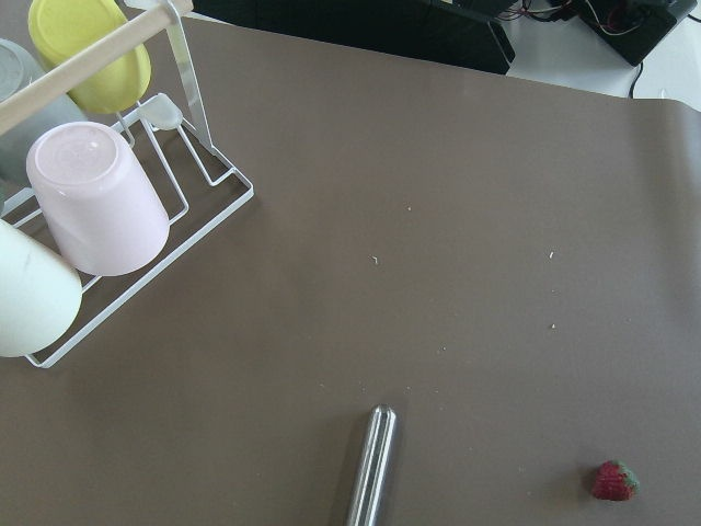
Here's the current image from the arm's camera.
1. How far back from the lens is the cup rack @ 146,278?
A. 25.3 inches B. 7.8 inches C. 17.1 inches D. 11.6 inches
C. 17.1 inches
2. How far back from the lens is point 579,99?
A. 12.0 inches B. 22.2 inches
B. 22.2 inches
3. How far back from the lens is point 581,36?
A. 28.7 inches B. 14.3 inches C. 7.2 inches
A. 28.7 inches
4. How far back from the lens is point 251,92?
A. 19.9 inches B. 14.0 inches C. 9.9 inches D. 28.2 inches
A. 19.9 inches
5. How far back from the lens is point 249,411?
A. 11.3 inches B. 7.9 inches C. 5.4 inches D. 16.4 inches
D. 16.4 inches
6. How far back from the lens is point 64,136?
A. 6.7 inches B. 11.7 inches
B. 11.7 inches
